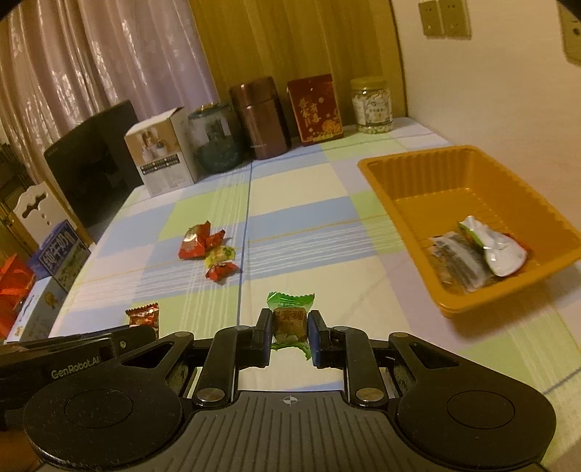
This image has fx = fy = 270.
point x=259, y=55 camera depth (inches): 21.4
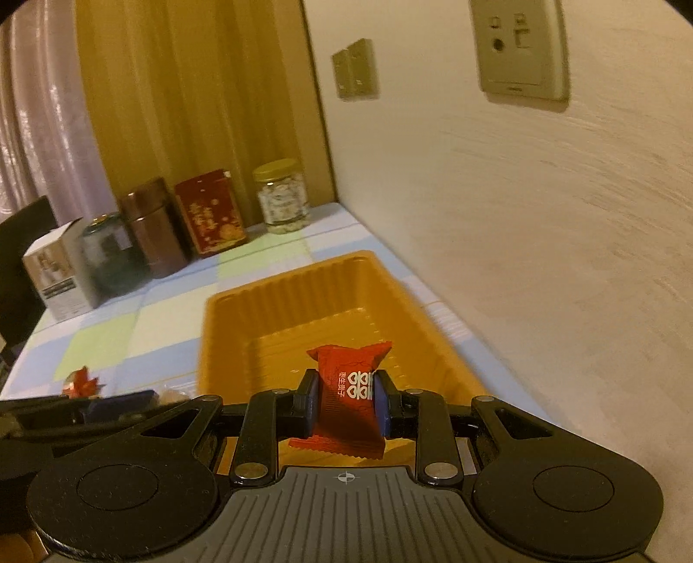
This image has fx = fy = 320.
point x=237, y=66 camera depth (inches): 20.3
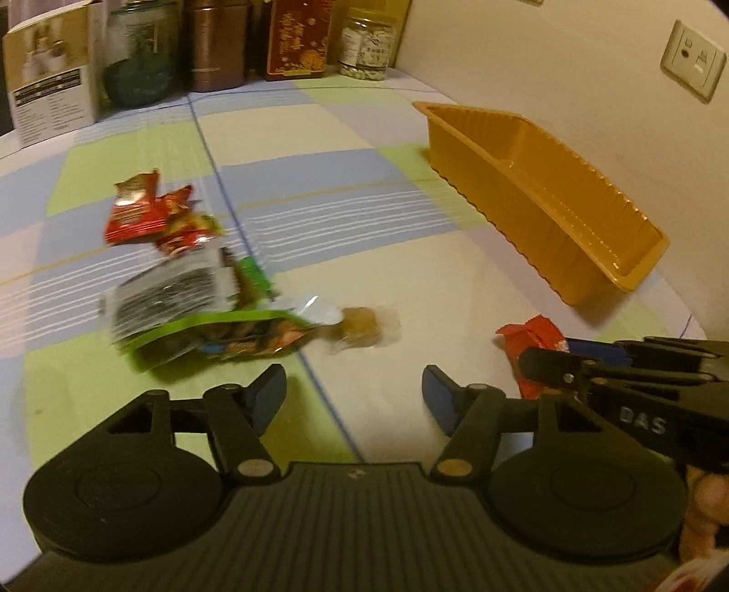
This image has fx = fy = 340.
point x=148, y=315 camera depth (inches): 6.0
